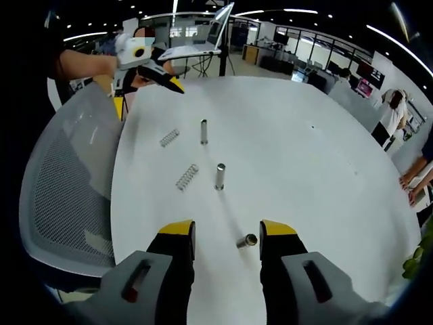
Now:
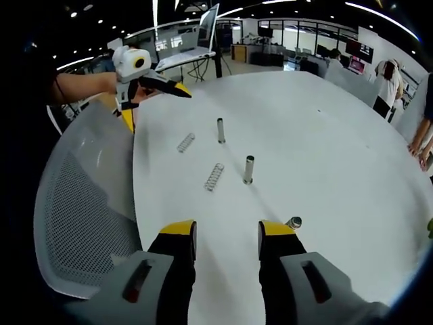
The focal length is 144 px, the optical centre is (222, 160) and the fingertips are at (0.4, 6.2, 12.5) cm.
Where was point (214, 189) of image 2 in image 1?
[184, 189]
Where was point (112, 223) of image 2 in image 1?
[90, 202]
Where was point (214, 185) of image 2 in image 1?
[185, 185]
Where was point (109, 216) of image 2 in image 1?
[89, 194]
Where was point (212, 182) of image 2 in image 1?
[184, 182]
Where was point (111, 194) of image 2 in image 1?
[93, 174]
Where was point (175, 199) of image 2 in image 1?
[148, 191]
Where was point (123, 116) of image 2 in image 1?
[114, 103]
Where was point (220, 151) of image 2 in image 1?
[200, 152]
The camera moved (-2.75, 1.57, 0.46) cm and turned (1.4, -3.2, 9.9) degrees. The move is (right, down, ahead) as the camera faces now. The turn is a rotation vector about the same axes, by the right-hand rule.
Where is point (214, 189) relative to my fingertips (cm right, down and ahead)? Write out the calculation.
Match in image 1: (184, 189)
Lens distortion: small
Without the rotation = (184, 189) rotated by (-1.4, 3.2, -9.9) degrees = (198, 198)
Disparity in x = 198 − 214 = -16 px
Pixels from centre = 198 − 222 = -24 px
Depth = (focal length × move right − pixels from centre × move ahead) ÷ disparity = (144 × (-2.75) − (-24) × 0.46) ÷ (-16) = (-396 − (-11.04)) ÷ (-16) = -384.96 ÷ (-16) = 24.1 cm
Right of the camera ≈ -1.4 cm
Down from the camera ≈ 5.0 cm
From the fingertips = (right, down, depth) − fingertips = (-1.4, 5.0, 24.1) − (0.4, 6.2, 12.5) = (-1.8, -1.2, 11.6) cm
Between the fingers? no
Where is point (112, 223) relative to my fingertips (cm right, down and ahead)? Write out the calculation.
Match in image 1: (90, 202)
Lens distortion: too large to triangulate
Estimated depth ≈ 17.7 cm
Right of the camera ≈ -19.1 cm
Down from the camera ≈ 11.0 cm
From the fingertips = (right, down, depth) − fingertips = (-19.1, 11.0, 17.7) − (0.4, 6.2, 12.5) = (-19.5, 4.8, 5.2) cm
Between the fingers? no
